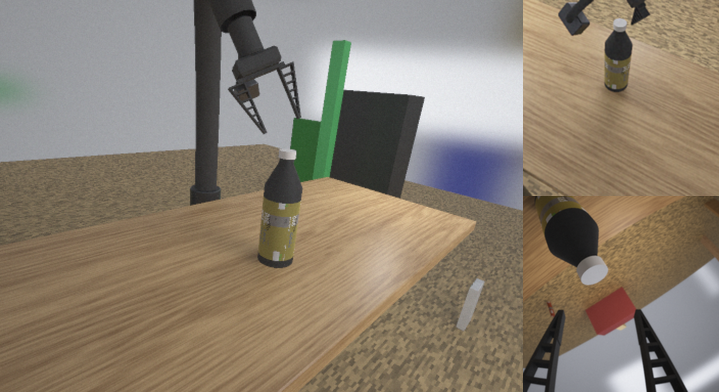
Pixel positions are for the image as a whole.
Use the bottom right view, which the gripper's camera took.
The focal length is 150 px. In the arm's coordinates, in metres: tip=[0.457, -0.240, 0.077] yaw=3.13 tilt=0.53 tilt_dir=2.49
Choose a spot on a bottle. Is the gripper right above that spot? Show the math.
Bottle: at (571, 235)
Where the gripper would land: (581, 278)
Error right in the image ≈ 0.007 m, after correcting for the viewing angle (in raw pixels, the point is left of the landing spot)
Error up in the image ≈ 0.019 m
Image right, in the arm's axes = (cos(yaw), sin(yaw)) = (cos(3.13), sin(3.13)) = (-1.000, 0.012)
Image up, in the arm's axes = (-sin(yaw), cos(yaw)) = (-0.012, -1.000)
Move = error right * image right + error up * image up = 0.007 * (-1.000, 0.012) + 0.019 * (-0.012, -1.000) = (-0.007, -0.019) m
Goal = tip + move = (0.457, -0.240) + (-0.007, -0.019) = (0.450, -0.259) m
Length of the move = sqrt((-0.007)^2 + (-0.019)^2) = 0.02025 m
Lined up (within 0.02 m)? 0.02025 >= 0.02, so no
